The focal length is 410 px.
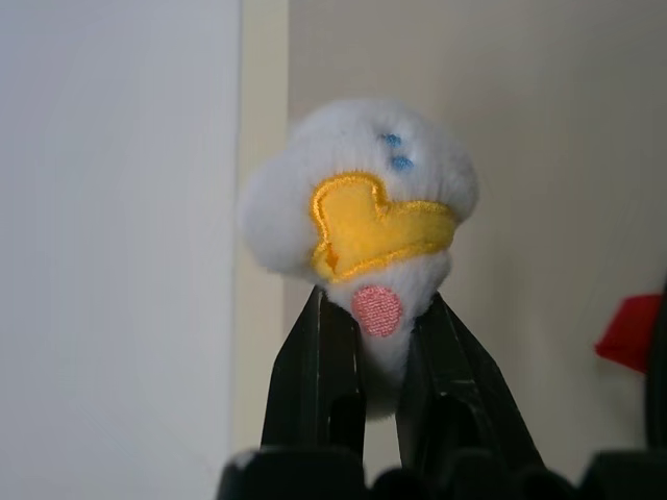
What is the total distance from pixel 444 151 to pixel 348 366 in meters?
0.043

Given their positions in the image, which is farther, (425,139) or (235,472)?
(425,139)

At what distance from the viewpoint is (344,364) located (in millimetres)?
63

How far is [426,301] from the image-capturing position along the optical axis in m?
0.072

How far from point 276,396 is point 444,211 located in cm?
4.2

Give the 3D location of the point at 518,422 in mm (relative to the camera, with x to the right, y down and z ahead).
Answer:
(28, 26, 62)

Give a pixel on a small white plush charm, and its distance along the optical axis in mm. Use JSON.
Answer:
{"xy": [361, 198], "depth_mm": 70}

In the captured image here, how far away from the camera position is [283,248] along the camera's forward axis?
75mm

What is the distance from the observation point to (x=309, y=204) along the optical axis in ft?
0.237

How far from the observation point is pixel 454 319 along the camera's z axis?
0.073 meters

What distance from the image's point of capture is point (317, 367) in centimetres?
6.2

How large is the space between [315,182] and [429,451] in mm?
49

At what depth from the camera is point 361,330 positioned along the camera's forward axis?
0.070m

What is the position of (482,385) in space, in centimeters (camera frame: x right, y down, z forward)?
(2.3, 2.1, 6.4)

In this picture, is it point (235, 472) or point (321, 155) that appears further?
point (321, 155)

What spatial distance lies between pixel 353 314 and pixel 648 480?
4.5 cm

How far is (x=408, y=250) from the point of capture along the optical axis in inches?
2.71
